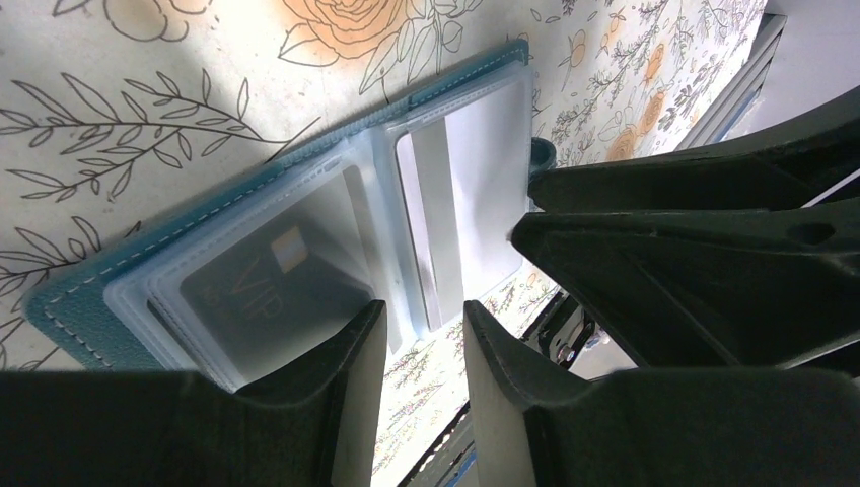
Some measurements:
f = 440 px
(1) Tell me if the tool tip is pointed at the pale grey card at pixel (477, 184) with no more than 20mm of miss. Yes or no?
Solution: no
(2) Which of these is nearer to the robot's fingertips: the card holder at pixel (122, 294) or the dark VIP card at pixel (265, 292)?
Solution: dark VIP card
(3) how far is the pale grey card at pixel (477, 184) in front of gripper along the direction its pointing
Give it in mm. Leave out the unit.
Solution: 33
